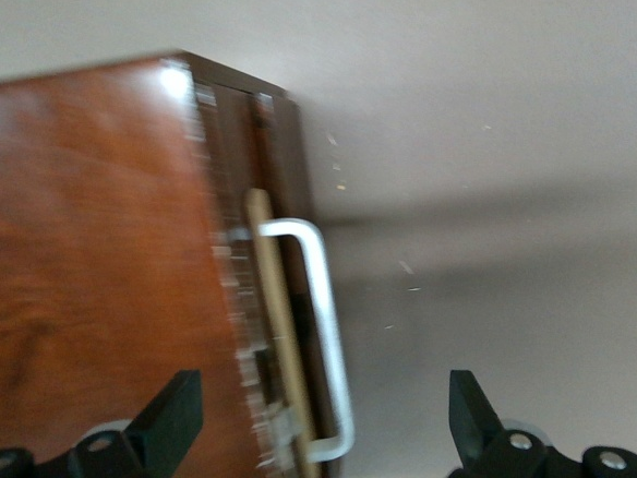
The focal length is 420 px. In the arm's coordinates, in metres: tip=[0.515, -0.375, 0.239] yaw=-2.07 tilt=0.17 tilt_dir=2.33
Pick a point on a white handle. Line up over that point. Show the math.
White handle: pixel (325, 450)
Spot straight below the gripper: (355, 220)
Error right in the picture: about -0.015 m
Error up in the picture: about -0.117 m
Picture right, in the arm's axes = (cos(yaw), sin(yaw)) = (cos(-2.07), sin(-2.07)) = (-0.479, -0.878)
Picture up, in the arm's axes = (-sin(yaw), cos(yaw)) = (0.878, -0.479)
Move = error right * picture right + error up * picture up = -0.015 * (-0.479, -0.878) + (-0.117) * (0.878, -0.479) = (-0.096, 0.069) m
Target = tip + move = (0.515, -0.375) + (-0.096, 0.069) = (0.419, -0.306) m
Distance to move = sqrt((-0.096)^2 + 0.069^2) = 0.118 m
Lined up before moving (within 0.02 m)? 0.118 >= 0.02, so no
